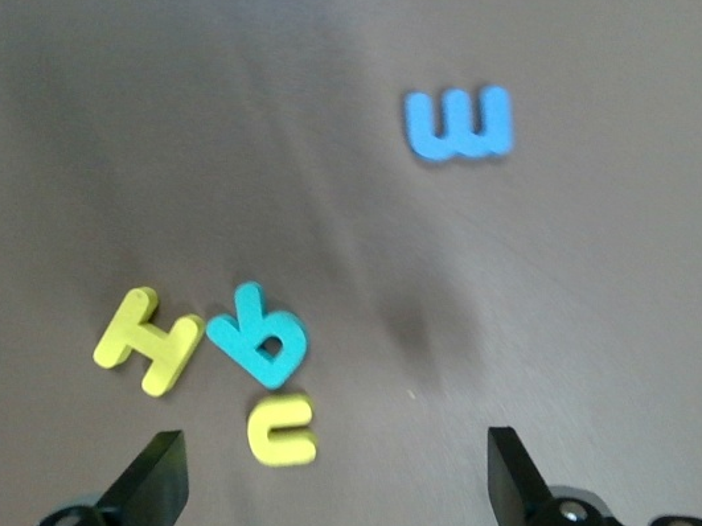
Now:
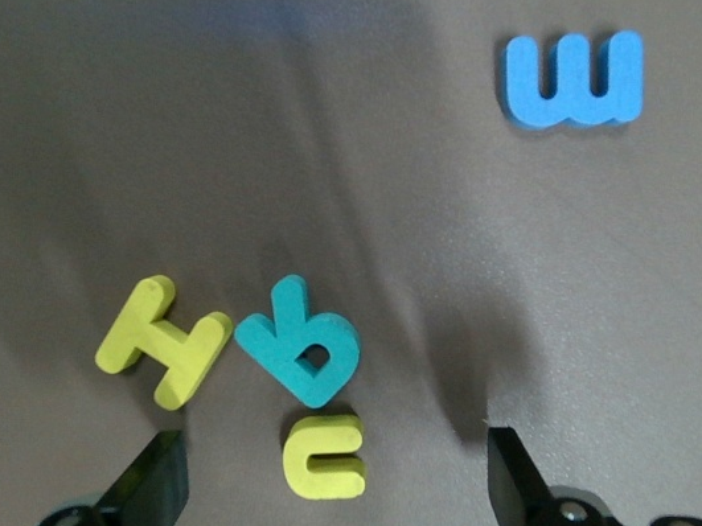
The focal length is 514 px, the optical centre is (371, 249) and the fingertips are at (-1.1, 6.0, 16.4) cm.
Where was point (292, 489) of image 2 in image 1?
[256, 457]
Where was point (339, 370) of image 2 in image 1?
[291, 357]
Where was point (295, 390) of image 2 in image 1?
[256, 374]
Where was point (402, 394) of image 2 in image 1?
[343, 374]
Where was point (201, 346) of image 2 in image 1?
[179, 342]
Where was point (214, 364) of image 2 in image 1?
[191, 356]
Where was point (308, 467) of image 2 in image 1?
[269, 438]
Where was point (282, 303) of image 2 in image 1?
[243, 304]
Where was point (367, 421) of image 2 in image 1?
[315, 398]
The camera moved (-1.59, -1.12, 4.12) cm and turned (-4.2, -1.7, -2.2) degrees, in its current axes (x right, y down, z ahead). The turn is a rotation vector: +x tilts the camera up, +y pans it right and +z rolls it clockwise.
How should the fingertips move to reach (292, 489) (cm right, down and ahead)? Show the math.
Same point in image 1: (256, 457)
Lens distortion: small
Corrected for the turn = (256, 457) rotated by (4.2, 1.7, 2.2) degrees = (268, 409)
Parallax in y = 409 − 489 = -80 px
Pixels from centre = 409 − 249 = 160 px
Depth = (focal length × move down − pixels from centre × move ahead) / parallax = (514 × (-1.12) − 160 × 4.12) / (-80) = (-575.68 − 659.2) / (-80) = -1234.88 / (-80) = 15.4 cm
Right of the camera = (x − centre x) × depth / focal length = (292 − 371) × 15.4 / 514 = -2.4 cm
Down from the camera = (y − centre y) × depth / focal length = (489 − 249) × 15.4 / 514 = 7.2 cm
Offset = (right, down, depth) − fingertips = (-2.4, 7.2, 15.4) − (-1.1, 6.0, 16.4) = (-1.3, 1.2, -1.0) cm
Between the fingers? maybe
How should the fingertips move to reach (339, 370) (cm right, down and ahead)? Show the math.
Same point in image 1: (291, 357)
Lens distortion: small
Corrected for the turn = (291, 357) rotated by (4.2, 1.7, 2.2) degrees = (304, 315)
Parallax in y = 315 − 370 = -55 px
Pixels from centre = 315 − 249 = 66 px
Depth = (focal length × move down − pixels from centre × move ahead) / parallax = (514 × (-1.12) − 66 × 4.12) / (-55) = (-575.68 − 271.92) / (-55) = -847.6 / (-55) = 15.4 cm
Right of the camera = (x − centre x) × depth / focal length = (339 − 371) × 15.4 / 514 = -1.0 cm
Down from the camera = (y − centre y) × depth / focal length = (370 − 249) × 15.4 / 514 = 3.6 cm
Offset = (right, down, depth) − fingertips = (-1.0, 3.6, 15.4) − (-1.1, 6.0, 16.4) = (0.1, -2.4, -1.0) cm
Between the fingers? no
